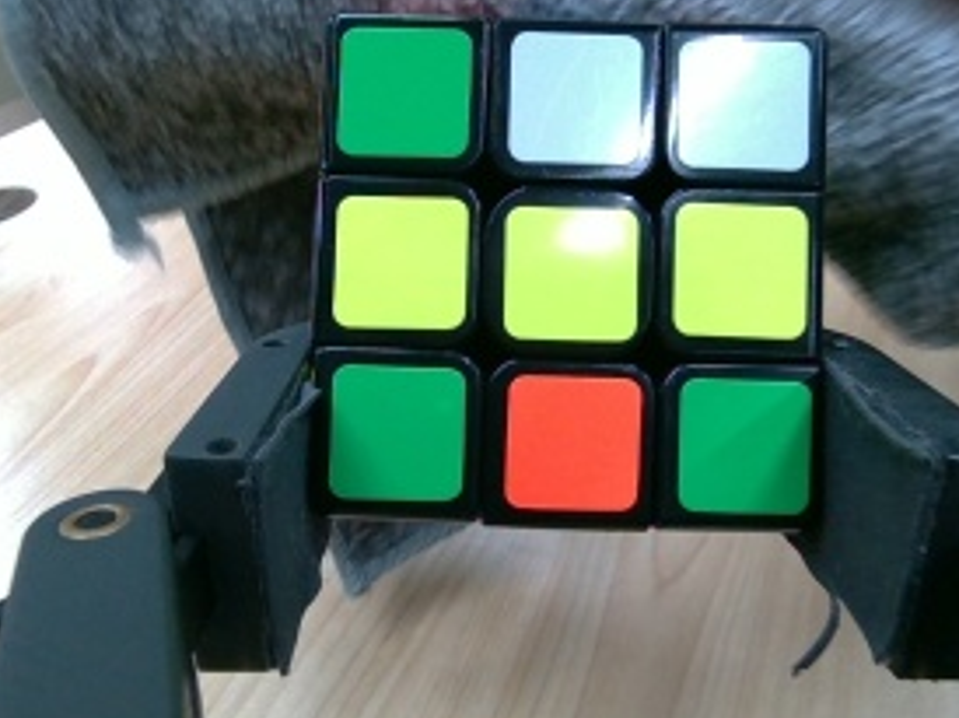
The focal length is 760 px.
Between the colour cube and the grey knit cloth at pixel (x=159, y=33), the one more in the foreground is the colour cube.
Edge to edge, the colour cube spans 5.8 cm.
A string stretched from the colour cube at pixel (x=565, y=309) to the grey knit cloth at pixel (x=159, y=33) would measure 7.6 cm.
